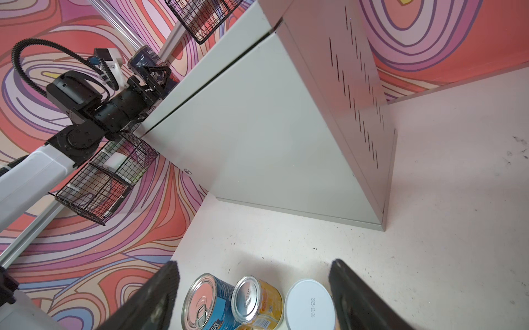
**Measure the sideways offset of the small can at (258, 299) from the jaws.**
1.0cm to the right

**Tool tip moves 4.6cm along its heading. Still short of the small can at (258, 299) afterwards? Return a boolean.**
true

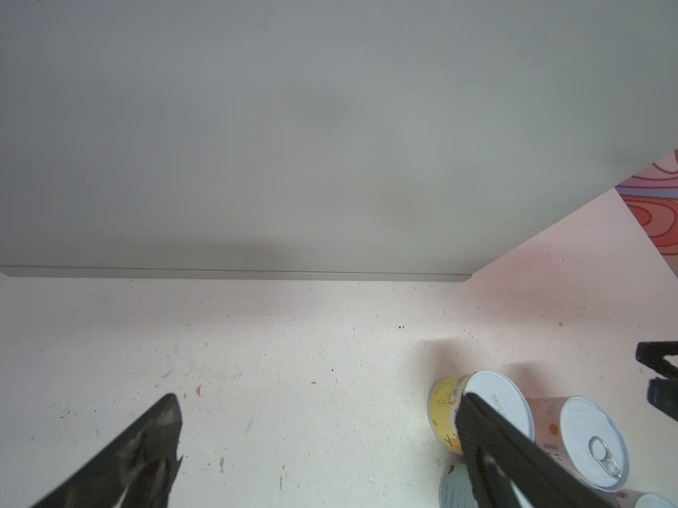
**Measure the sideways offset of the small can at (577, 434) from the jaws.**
25.6cm to the right

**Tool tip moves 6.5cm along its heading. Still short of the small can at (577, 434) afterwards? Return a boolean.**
true

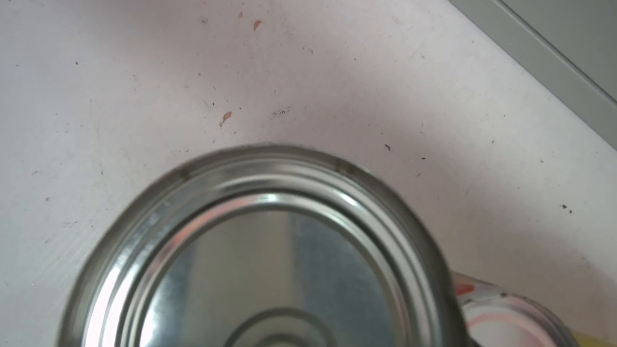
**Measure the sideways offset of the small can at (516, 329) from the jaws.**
8.7cm to the right

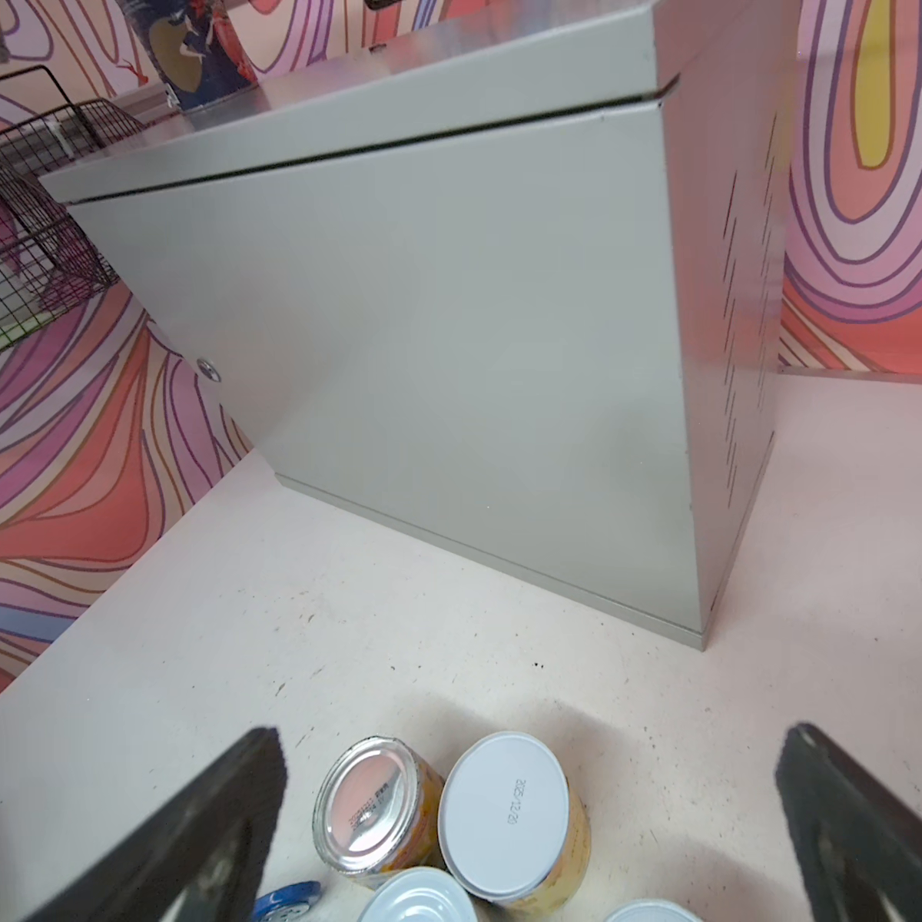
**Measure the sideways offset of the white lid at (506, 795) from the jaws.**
1.0cm to the left

